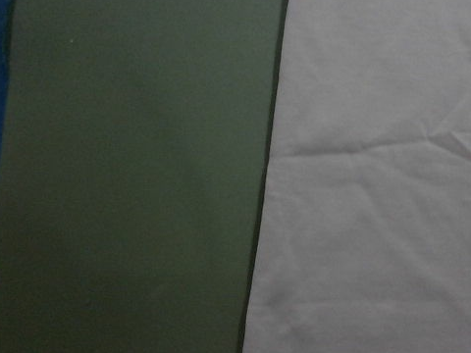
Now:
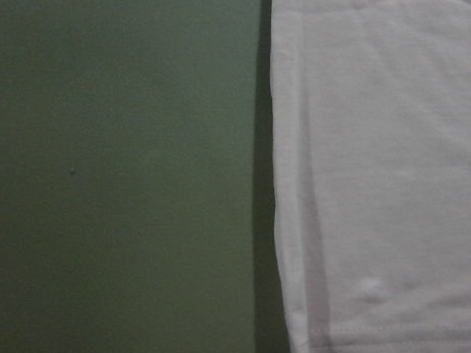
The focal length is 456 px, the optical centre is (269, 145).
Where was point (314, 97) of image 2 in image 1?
[308, 232]
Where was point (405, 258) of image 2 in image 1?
out of view
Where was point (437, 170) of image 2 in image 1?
[415, 304]
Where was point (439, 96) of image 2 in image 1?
[420, 236]
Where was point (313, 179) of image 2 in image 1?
[302, 308]
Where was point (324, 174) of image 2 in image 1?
[312, 303]
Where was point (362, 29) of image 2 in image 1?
[354, 172]
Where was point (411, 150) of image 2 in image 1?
[392, 285]
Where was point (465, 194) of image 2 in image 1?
[439, 329]
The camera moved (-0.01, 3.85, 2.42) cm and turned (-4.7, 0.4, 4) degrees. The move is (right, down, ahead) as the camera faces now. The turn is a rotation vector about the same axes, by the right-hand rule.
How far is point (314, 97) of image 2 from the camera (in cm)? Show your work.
In image 1: (308, 232)
Lens distortion: small
Corrected for the turn = (308, 232) rotated by (4.7, -0.4, -4) degrees = (309, 191)
Shift in y = 191 - 97 = 94 px
Pixels from centre = 191 - 145 = 46 px
Depth = (focal length · move down - pixels from centre · move ahead) / shift = (456 · 3.85 - 46 · 2.42) / 94 = (1755.6 - 111.32) / 94 = 1644.28 / 94 = 17.5 cm
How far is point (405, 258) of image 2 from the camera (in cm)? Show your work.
In image 1: out of view, so can't triangulate
Depth by eye ≈ 17.3 cm
